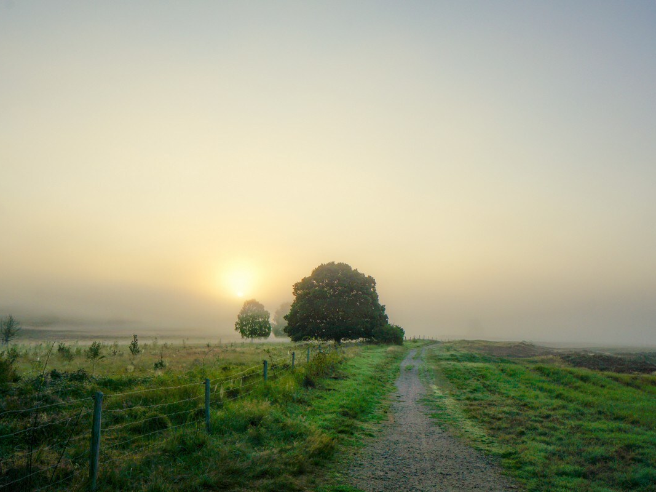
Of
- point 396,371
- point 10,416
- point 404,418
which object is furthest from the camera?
point 396,371

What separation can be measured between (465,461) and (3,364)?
15838 millimetres

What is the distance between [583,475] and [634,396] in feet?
49.8

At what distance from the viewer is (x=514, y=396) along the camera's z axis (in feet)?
62.7

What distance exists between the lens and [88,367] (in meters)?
22.7

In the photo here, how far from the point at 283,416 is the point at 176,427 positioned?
11.9ft

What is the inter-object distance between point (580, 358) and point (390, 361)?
26.7 metres

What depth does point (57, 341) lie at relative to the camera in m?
33.8

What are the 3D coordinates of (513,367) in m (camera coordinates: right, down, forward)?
(15.21, 10.08, 31.22)

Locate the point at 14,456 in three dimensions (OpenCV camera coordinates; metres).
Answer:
(-6.38, 4.31, 7.82)

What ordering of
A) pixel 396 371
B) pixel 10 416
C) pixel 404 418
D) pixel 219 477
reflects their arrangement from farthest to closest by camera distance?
pixel 396 371
pixel 404 418
pixel 10 416
pixel 219 477

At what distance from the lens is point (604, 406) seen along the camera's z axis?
16.7 metres

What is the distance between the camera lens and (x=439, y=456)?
10251mm

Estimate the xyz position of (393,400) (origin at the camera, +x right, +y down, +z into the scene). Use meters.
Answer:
(3.14, 7.43, 18.15)

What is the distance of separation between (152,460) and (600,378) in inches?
1131

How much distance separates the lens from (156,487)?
23.6ft

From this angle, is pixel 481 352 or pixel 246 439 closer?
pixel 246 439

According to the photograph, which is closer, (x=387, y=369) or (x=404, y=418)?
(x=404, y=418)

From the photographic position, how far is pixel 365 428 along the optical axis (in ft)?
42.6

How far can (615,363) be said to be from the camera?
141 ft

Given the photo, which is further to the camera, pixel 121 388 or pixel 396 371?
pixel 396 371

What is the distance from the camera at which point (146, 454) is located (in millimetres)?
8616

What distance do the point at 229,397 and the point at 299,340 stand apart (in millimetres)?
43179
